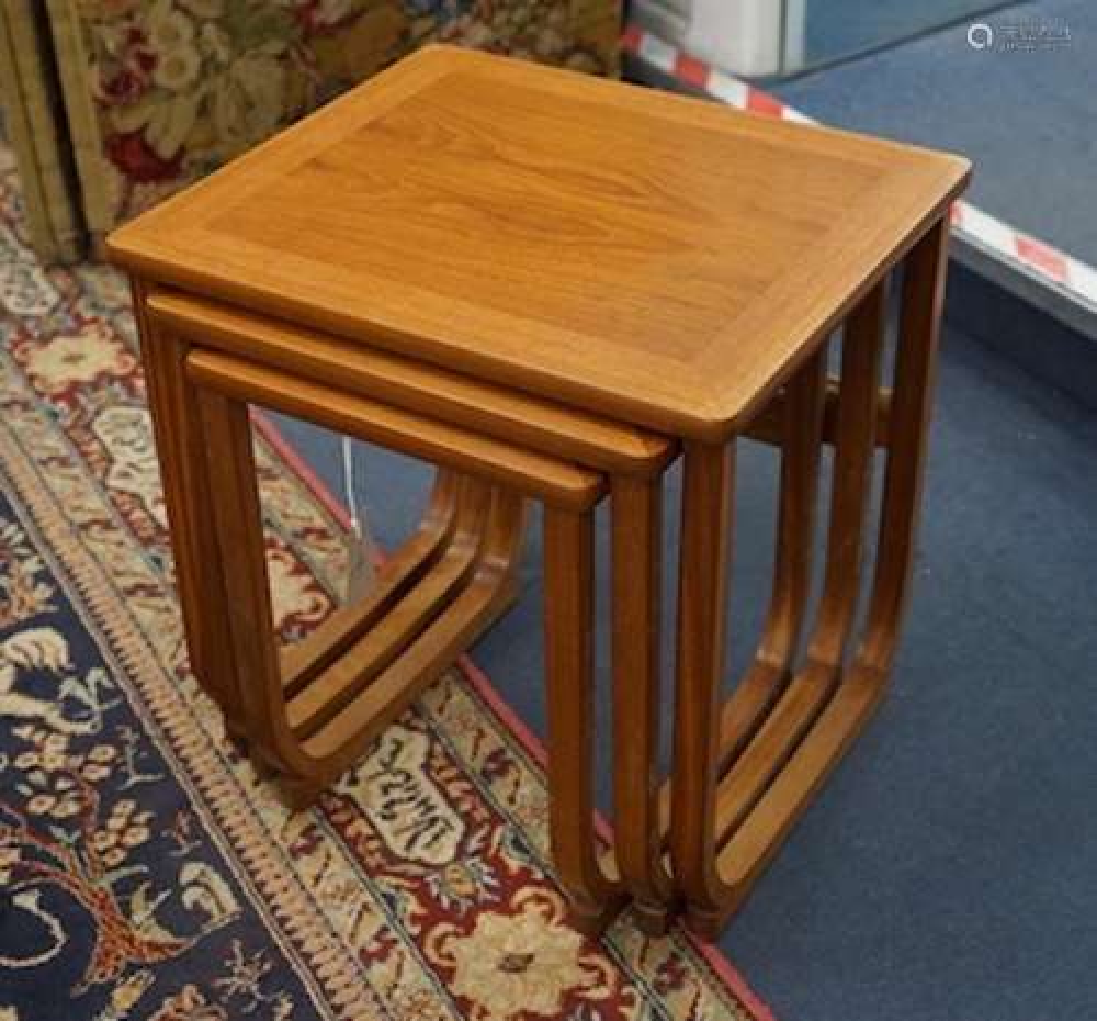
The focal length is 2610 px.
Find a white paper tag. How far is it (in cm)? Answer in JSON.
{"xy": [356, 536], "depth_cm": 244.8}
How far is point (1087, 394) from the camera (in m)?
2.812
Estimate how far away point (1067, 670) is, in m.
2.420
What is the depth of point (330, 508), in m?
2.674
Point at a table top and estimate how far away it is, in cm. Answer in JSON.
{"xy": [556, 231], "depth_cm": 197.6}
